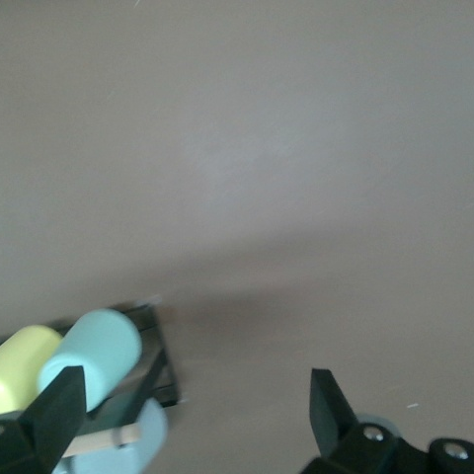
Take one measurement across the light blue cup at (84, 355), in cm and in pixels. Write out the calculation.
Physical size ~ 6.6 cm
Endpoints: (63, 338), (118, 382)
Size in pixels = sqrt((118 - 63)**2 + (382 - 338)**2) = 70 px
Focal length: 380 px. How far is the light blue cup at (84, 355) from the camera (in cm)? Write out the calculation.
Depth = focal length * physical size / size in pixels = 380 * 6.6 / 70 = 35.8 cm
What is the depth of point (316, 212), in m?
0.46
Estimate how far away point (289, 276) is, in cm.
46.7
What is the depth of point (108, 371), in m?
0.34
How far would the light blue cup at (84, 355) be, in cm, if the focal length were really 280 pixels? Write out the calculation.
Depth = focal length * physical size / size in pixels = 280 * 6.6 / 70 = 26.4 cm
